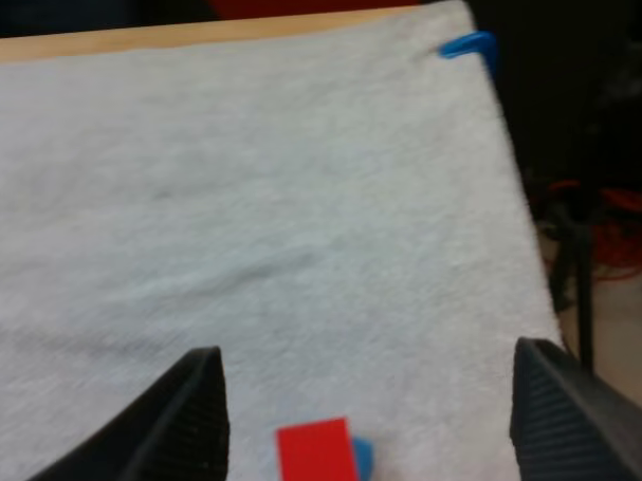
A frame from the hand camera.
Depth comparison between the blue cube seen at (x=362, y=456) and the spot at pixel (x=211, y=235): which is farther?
spot at pixel (x=211, y=235)
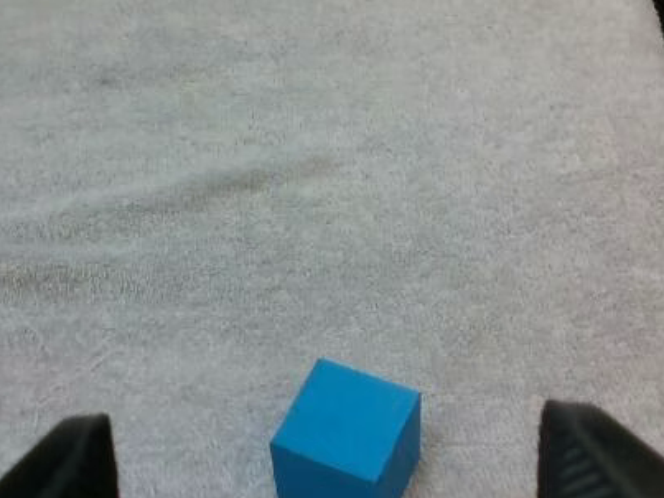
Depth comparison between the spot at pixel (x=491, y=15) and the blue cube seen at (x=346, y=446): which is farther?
spot at pixel (x=491, y=15)
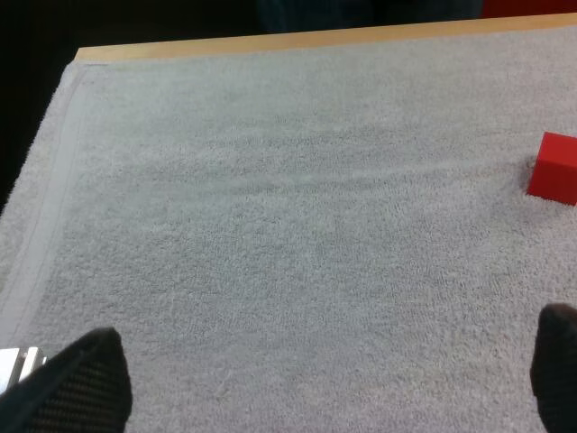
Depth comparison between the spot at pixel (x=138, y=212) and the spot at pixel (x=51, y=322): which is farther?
spot at pixel (x=138, y=212)
